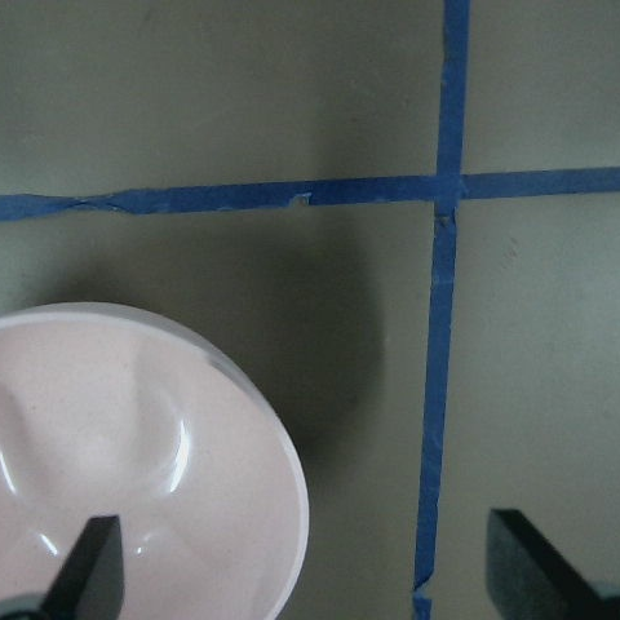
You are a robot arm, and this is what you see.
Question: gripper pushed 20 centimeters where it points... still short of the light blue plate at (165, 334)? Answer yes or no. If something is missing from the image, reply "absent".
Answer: absent

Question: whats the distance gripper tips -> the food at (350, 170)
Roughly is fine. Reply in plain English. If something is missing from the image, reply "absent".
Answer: absent

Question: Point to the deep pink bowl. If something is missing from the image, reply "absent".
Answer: (35, 438)

